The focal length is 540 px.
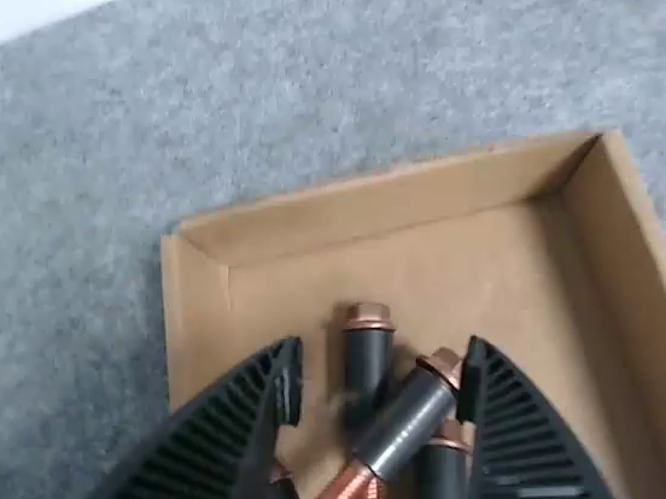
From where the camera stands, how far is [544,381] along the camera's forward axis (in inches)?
7.36

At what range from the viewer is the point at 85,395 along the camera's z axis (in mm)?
212

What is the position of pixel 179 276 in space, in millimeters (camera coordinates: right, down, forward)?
(-50, 9, 180)

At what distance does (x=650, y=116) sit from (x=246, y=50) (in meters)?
0.180

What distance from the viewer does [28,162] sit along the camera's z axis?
257mm

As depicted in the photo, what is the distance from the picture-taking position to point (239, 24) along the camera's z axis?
0.880ft

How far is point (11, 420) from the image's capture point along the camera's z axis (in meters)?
0.213

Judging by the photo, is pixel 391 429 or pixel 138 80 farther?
pixel 138 80

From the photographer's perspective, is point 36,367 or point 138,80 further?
point 138,80

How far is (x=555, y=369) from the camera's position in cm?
18.7

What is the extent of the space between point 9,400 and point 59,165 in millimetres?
104

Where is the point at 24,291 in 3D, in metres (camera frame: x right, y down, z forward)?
(-0.129, 0.017, 0.233)

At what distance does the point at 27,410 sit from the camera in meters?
0.214

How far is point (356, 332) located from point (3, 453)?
0.143 metres

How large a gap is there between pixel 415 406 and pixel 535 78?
0.153 metres

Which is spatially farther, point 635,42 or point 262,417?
point 635,42

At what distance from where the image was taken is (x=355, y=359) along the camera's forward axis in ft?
0.608
